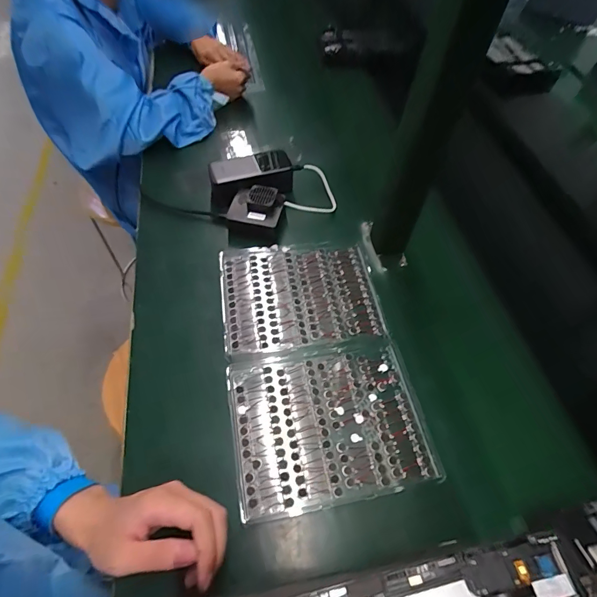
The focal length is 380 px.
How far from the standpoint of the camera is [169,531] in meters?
0.30

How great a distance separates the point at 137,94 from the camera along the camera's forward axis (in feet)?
2.08

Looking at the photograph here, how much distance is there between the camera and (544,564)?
0.23 m

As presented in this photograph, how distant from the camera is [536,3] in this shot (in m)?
1.09

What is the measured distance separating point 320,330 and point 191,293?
18.0 cm

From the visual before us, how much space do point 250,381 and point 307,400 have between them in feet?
0.23

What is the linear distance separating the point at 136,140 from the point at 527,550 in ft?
2.43

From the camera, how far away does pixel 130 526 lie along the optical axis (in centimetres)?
29.4

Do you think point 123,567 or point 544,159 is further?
point 544,159

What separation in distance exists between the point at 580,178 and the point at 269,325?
1343 millimetres

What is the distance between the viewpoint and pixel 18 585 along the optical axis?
249mm

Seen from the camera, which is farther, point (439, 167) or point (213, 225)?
point (213, 225)

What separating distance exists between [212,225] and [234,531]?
406 millimetres

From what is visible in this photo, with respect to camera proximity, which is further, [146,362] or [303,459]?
[146,362]

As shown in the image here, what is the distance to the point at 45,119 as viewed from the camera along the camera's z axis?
30.58 inches

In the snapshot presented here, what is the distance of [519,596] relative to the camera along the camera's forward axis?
224 millimetres

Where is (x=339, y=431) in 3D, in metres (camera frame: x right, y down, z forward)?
(0.046, 0.148, 0.419)

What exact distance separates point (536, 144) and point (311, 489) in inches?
52.61

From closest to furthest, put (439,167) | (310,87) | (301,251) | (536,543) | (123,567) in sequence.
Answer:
(536,543) → (123,567) → (439,167) → (301,251) → (310,87)

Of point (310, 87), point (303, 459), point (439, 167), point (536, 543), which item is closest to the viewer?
point (536, 543)

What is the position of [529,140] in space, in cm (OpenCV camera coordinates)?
(75.3, -51.5, 123.1)

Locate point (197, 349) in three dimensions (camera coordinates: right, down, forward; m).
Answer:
(-0.135, 0.068, 0.504)

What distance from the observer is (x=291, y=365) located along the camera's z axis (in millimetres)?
459
